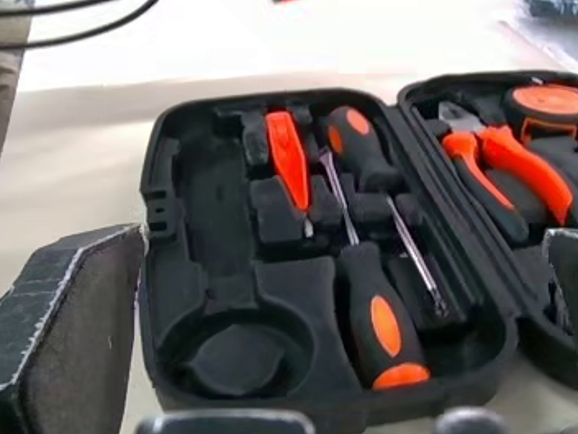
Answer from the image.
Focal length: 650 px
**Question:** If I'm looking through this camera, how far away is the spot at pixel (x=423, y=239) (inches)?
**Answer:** Approximately 12.2 in

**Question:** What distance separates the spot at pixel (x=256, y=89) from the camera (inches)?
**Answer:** Approximately 19.6 in

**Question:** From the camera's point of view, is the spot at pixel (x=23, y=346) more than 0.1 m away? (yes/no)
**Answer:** No

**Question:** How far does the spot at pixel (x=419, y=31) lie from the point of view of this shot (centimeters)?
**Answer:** Approximately 59.6 cm

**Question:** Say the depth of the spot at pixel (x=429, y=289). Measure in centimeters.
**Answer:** Approximately 27.4 cm

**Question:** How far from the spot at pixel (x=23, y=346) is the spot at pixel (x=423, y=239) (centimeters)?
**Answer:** Approximately 26.4 cm

